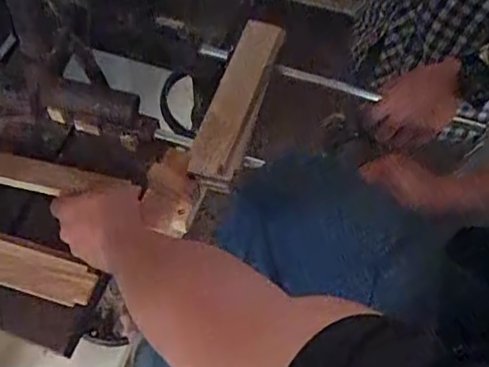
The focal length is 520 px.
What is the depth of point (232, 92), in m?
0.651
